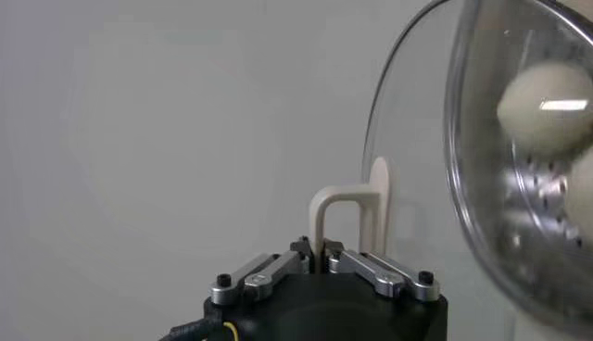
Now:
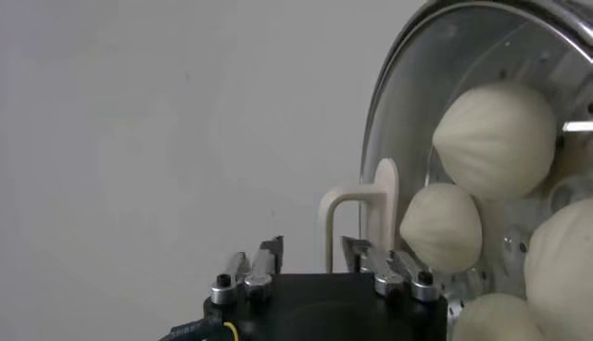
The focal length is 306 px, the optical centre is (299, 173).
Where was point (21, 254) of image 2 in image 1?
[116, 176]
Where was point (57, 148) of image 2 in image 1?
[148, 79]
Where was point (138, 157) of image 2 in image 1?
[217, 86]
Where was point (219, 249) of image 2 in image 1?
[289, 175]
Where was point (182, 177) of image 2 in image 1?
[257, 105]
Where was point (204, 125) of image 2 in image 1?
[279, 54]
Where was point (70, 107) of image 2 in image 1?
[159, 41]
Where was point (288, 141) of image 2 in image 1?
[359, 68]
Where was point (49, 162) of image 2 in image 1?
[140, 92]
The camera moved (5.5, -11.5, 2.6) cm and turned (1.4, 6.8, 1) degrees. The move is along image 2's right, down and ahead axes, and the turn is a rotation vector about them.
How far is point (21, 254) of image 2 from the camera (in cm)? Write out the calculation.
Same point in image 1: (116, 176)
Lens distortion: small
Without the rotation = (116, 176) rotated by (-1.4, -6.8, -1) degrees = (63, 188)
Disparity in y = 188 - 254 = -66 px
Pixels from centre = 188 - 173 = 15 px
Depth = (focal length · move down - pixels from centre · move ahead) / disparity = (306 · (-11.5) - 15 · 2.6) / (-66) = (-3519 - 39) / (-66) = -3558 / (-66) = 53.9 cm
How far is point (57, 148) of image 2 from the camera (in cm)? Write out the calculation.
Same point in image 1: (148, 79)
Lens distortion: small
Without the rotation = (148, 79) rotated by (-1.4, -6.8, -1) degrees = (99, 84)
Disparity in y = 84 - 148 = -64 px
Pixels from centre = 84 - 173 = -89 px
Depth = (focal length · move down - pixels from centre · move ahead) / disparity = (306 · (-11.5) - (-89) · 2.6) / (-64) = (-3519 - (-231.4)) / (-64) = -3287.6 / (-64) = 51.4 cm
